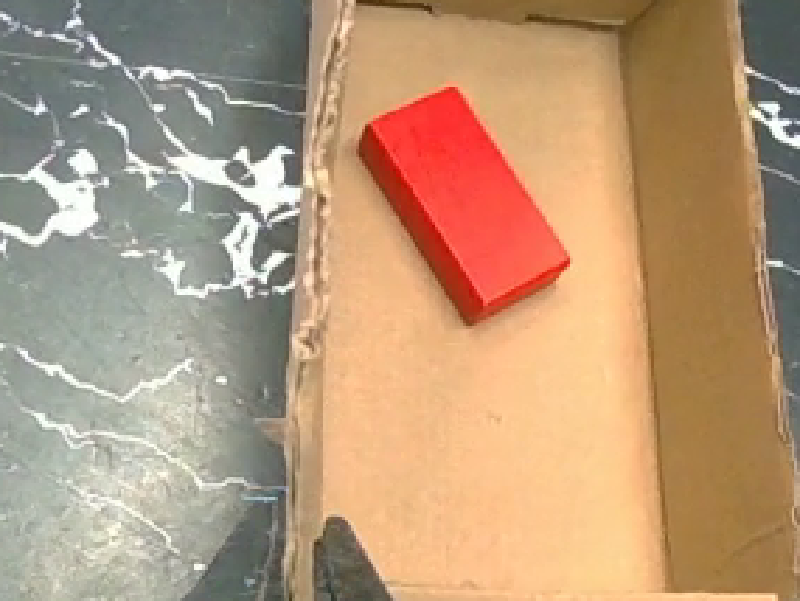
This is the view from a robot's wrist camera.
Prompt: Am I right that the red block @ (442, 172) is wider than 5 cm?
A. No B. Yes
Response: A

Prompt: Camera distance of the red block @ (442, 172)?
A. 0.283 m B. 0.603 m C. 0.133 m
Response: A

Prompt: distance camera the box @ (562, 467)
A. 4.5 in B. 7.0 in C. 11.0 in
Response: C

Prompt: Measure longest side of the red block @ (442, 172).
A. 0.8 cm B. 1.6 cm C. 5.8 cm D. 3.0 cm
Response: C

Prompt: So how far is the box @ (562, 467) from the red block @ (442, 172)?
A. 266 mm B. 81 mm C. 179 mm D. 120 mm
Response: B

